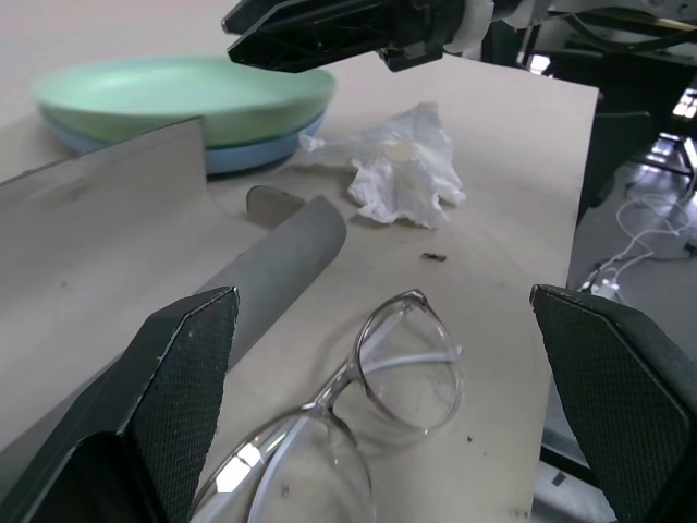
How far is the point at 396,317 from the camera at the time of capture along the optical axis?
0.171 meters

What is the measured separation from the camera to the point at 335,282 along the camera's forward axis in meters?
0.185

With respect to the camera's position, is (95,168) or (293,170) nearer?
(95,168)

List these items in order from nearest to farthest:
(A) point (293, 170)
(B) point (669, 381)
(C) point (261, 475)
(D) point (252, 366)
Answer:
(B) point (669, 381) < (C) point (261, 475) < (D) point (252, 366) < (A) point (293, 170)

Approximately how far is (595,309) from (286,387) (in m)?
0.097

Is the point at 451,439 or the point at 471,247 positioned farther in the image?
the point at 471,247

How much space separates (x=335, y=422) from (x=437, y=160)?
0.531 ft

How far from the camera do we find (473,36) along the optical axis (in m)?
0.191

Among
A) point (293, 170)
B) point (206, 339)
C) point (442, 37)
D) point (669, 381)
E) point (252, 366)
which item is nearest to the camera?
point (669, 381)

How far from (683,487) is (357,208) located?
199 millimetres

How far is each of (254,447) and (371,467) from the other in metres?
0.035

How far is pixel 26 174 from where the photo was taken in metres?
0.132

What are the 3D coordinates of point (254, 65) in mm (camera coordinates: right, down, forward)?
(-39, -84, 180)

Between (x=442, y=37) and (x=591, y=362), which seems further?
(x=442, y=37)

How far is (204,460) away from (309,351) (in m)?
0.078

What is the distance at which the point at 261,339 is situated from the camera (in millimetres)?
158

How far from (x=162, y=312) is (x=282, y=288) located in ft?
0.257

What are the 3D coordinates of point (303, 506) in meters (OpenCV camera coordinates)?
(-0.012, 0.065, 0.113)

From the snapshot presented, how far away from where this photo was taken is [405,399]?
142 mm

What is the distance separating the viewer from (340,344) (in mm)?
158

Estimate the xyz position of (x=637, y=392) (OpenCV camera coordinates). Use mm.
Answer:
(45, 20, 65)

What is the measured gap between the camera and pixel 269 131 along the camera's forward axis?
0.254 metres

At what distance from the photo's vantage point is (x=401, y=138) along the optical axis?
0.794 feet
